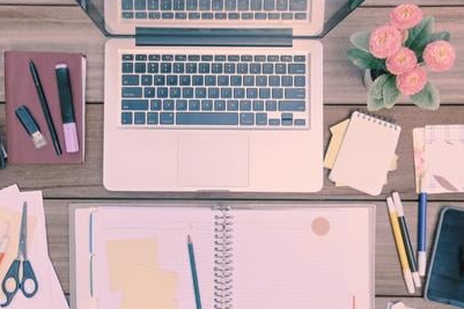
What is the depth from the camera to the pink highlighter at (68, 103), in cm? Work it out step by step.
Edges: (61, 64), (73, 153)
Real span across the view ~ 16.2 cm
Apparent span = sqrt((73 - 61)**2 + (153 - 64)**2) = 90 px
Focal length ~ 560 px
Distance = focal length * real span / apparent span = 560 * 16.2 / 90 = 100.8 cm
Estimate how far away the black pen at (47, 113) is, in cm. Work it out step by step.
Edges: (30, 60), (60, 155)
Real span across the view ~ 18.1 cm
Apparent span = sqrt((60 - 30)**2 + (155 - 60)**2) = 100 px
Distance = focal length * real span / apparent span = 560 * 18.1 / 100 = 101.4 cm
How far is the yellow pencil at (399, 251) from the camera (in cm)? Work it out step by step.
Edges: (388, 197), (411, 293)
Real span across the view ~ 18.2 cm
Apparent span = sqrt((411 - 388)**2 + (293 - 197)**2) = 99 px
Distance = focal length * real span / apparent span = 560 * 18.2 / 99 = 102.9 cm
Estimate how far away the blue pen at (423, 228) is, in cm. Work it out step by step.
Edges: (423, 190), (421, 277)
Real span across the view ~ 15.8 cm
Apparent span = sqrt((423 - 421)**2 + (277 - 190)**2) = 87 px
Distance = focal length * real span / apparent span = 560 * 15.8 / 87 = 101.7 cm
